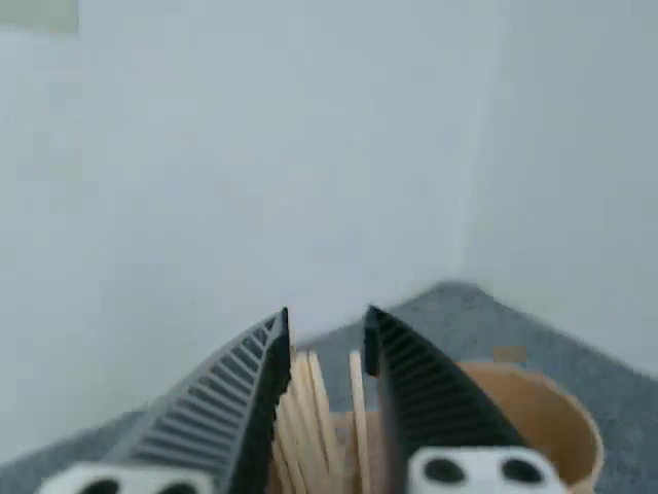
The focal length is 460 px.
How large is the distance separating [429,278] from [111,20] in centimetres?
51.9

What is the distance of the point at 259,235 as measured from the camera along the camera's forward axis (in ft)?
1.474

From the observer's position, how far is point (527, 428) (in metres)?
0.218

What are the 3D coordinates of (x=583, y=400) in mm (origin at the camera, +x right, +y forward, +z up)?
(276, 503, -164)

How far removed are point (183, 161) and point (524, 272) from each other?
479 mm

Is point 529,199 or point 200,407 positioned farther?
point 529,199

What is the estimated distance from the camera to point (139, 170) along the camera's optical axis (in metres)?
0.351

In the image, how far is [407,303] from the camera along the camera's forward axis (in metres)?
0.664

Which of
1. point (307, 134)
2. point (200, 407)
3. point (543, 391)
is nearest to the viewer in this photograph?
point (200, 407)

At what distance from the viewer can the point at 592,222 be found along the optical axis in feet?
1.815

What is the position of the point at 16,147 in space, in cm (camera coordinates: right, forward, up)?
(-19.8, 29.6, 6.4)

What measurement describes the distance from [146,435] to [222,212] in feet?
1.123

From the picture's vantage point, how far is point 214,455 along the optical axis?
7.9 centimetres

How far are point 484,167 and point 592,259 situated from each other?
18.1 centimetres

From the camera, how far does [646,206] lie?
0.506 meters

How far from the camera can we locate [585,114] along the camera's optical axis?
1.739ft

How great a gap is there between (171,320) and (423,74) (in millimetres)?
368

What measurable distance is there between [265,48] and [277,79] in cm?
2.7

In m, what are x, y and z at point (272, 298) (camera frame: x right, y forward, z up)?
(-0.058, 0.495, -0.054)

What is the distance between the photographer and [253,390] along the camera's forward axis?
0.314 ft

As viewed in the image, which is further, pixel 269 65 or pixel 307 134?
pixel 307 134

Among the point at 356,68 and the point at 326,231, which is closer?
the point at 356,68

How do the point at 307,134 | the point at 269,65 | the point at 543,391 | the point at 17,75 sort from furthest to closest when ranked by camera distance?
the point at 307,134 > the point at 269,65 > the point at 17,75 > the point at 543,391
